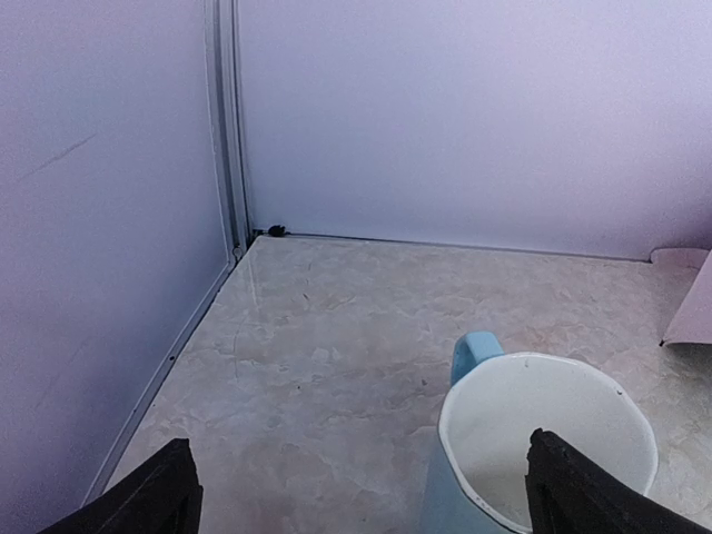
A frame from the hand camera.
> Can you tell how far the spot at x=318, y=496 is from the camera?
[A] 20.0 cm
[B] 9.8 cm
[A] 20.0 cm
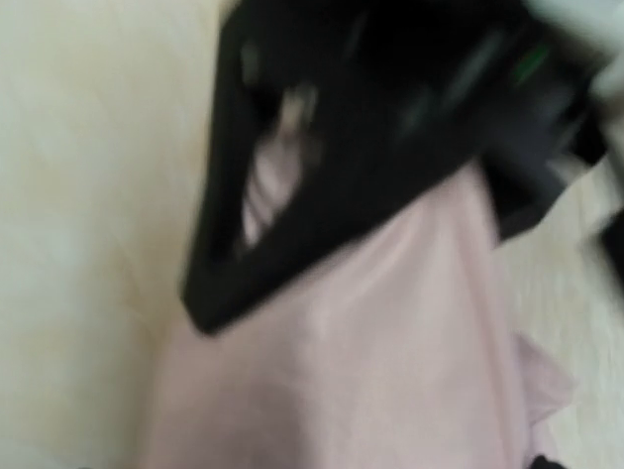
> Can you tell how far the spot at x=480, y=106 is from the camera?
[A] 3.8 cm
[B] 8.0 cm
[B] 8.0 cm
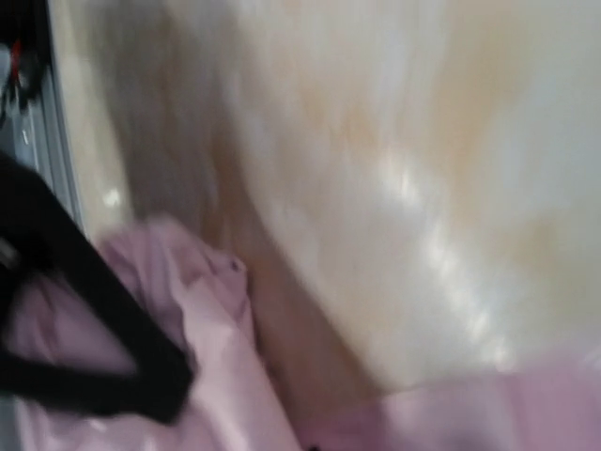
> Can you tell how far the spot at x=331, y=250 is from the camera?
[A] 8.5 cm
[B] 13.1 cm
[B] 13.1 cm
